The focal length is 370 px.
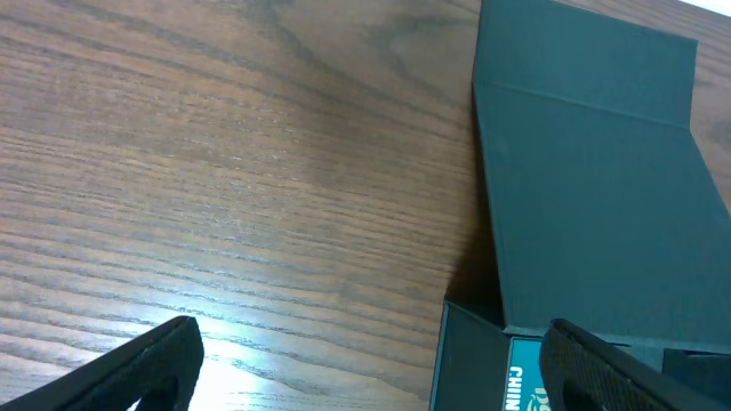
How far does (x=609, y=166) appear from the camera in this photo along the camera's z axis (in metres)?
0.268

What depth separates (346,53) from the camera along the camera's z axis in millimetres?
262

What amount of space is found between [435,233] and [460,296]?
51 mm

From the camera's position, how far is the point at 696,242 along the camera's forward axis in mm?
250

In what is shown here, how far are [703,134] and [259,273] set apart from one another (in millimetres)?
388

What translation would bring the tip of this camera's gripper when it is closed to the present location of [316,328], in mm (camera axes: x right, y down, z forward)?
(-34, 49, 158)

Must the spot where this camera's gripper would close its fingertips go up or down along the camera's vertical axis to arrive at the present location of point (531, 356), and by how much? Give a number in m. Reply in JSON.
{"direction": "down", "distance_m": 0.055}

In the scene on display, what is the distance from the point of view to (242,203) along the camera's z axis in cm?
24.6

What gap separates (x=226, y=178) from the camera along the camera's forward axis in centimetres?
24.4

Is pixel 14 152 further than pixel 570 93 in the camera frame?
No

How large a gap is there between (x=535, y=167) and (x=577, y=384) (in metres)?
0.195

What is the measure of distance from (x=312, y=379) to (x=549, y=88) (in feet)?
0.926

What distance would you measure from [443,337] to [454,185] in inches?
4.38

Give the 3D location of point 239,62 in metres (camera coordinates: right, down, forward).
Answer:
(-0.086, -0.097, 0.247)

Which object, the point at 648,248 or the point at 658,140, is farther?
the point at 658,140

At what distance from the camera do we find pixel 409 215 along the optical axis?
268mm

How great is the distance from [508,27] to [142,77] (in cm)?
26.5

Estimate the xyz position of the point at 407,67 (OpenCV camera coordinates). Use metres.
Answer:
(0.028, -0.101, 0.270)

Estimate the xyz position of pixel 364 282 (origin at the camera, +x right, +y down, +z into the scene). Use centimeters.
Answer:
(-0.2, 5.3, 26.1)

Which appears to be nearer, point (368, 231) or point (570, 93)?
point (368, 231)

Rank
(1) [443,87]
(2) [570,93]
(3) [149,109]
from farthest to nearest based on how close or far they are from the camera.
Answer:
(2) [570,93] → (1) [443,87] → (3) [149,109]

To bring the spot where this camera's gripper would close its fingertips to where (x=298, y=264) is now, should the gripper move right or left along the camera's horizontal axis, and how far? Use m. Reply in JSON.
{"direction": "left", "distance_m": 0.046}

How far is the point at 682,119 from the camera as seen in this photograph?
1.039ft

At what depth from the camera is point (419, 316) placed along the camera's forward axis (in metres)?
0.268

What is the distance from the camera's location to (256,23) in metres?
0.250

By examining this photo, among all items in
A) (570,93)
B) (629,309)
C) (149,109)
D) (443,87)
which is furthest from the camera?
(570,93)

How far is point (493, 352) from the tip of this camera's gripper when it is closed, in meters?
0.151
